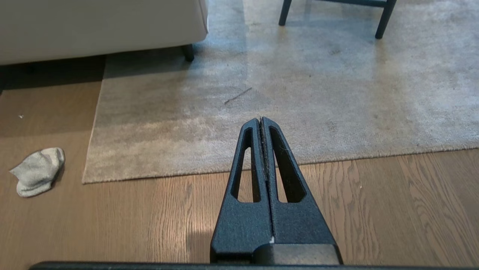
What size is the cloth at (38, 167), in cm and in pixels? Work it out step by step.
Actual size ≈ 12.2 cm
Edge pixels: (33, 153), (46, 190)
Apparent size = sqrt((46 - 33)^2 + (190 - 153)^2) = 39 px
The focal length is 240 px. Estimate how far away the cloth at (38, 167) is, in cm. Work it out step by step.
Depth = focal length * actual size / apparent size = 240 * 12.2 / 39 = 75.1 cm
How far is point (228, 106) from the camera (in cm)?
82.6
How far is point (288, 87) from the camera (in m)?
0.84
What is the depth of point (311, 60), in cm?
88.5
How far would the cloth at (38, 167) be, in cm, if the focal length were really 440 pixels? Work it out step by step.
Depth = focal length * actual size / apparent size = 440 * 12.2 / 39 = 137.6 cm
